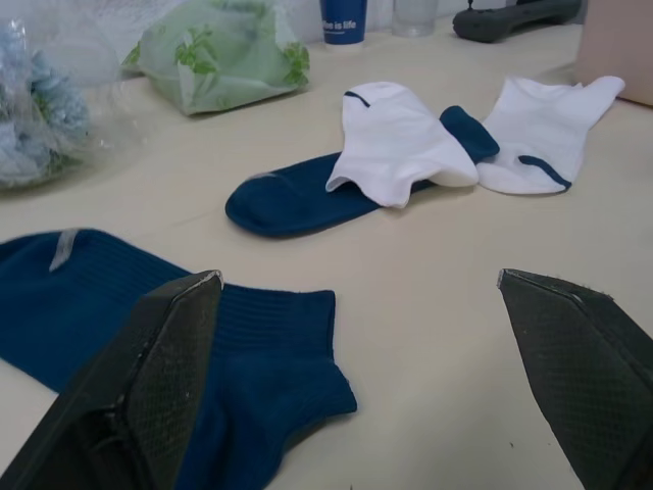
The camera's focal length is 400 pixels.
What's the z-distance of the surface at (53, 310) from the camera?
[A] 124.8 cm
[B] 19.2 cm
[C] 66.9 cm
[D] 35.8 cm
B

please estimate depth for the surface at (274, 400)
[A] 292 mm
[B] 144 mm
B

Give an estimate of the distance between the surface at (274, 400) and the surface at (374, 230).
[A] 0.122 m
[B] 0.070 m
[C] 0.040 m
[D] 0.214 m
A

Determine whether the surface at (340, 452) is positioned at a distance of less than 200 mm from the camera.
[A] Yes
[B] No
A

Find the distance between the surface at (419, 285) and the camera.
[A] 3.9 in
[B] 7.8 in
B

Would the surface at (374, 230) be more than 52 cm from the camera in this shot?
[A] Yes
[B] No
B

